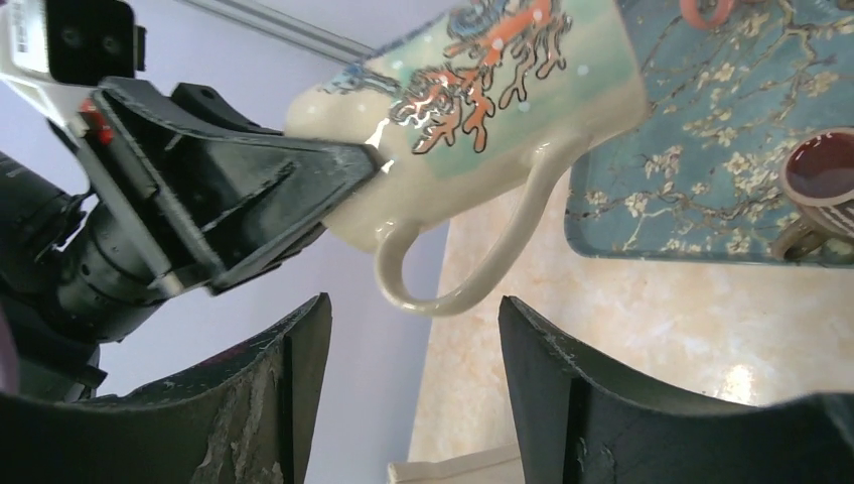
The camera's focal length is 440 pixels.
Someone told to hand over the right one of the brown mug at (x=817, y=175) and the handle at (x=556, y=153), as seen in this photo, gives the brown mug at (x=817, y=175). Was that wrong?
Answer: No.
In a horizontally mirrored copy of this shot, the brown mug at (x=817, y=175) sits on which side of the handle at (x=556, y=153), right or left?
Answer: Left.
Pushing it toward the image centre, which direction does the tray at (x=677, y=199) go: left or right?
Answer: Left.
